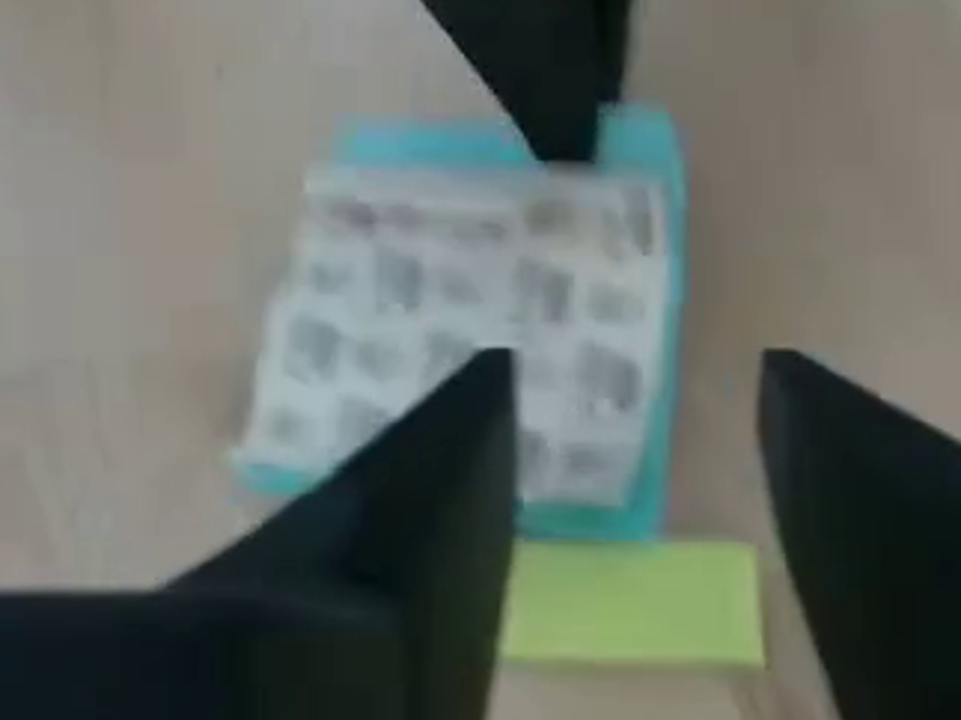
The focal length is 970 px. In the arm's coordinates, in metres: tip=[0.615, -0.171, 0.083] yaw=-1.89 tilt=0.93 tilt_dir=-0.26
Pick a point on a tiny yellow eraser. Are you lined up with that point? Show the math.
Tiny yellow eraser: pixel (632, 599)
Going straight down, the gripper lands at: (644, 555)
Offset right in the image ~ -0.002 m
Offset up in the image ~ -0.007 m
Image right, in the arm's axes = (cos(yaw), sin(yaw)) = (cos(-1.89), sin(-1.89)) = (-0.314, -0.949)
Image up, in the arm's axes = (-sin(yaw), cos(yaw)) = (0.949, -0.314)
Move = offset right * image right + offset up * image up = -0.002 * (-0.314, -0.949) + (-0.007) * (0.949, -0.314) = (-0.006, 0.004) m
Target = tip + move = (0.615, -0.171) + (-0.006, 0.004) = (0.609, -0.167) m
Length of the move = sqrt((-0.006)**2 + 0.004**2) = 0.007 m
Lined up (within 0.02 m)? 0.007 < 0.02, so yes
